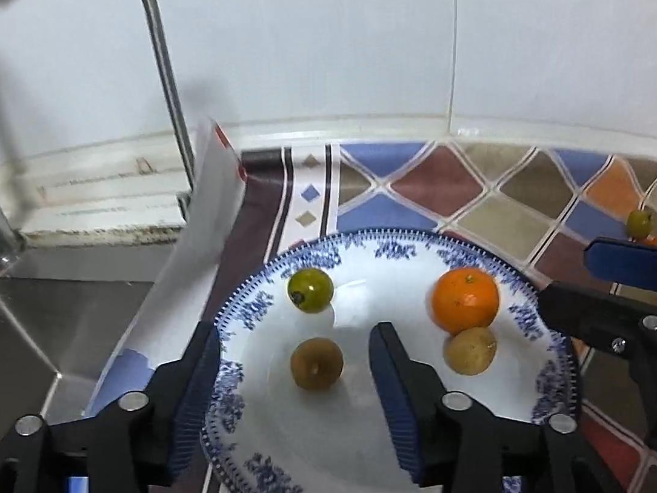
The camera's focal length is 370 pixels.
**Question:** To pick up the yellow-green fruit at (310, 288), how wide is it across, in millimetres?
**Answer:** 27 mm.

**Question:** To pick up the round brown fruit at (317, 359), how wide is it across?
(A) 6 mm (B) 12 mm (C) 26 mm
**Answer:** (C) 26 mm

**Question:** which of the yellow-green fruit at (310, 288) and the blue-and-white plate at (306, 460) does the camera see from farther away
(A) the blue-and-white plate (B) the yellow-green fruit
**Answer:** (B) the yellow-green fruit

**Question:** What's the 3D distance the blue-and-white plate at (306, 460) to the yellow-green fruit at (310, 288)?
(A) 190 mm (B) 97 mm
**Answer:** (B) 97 mm

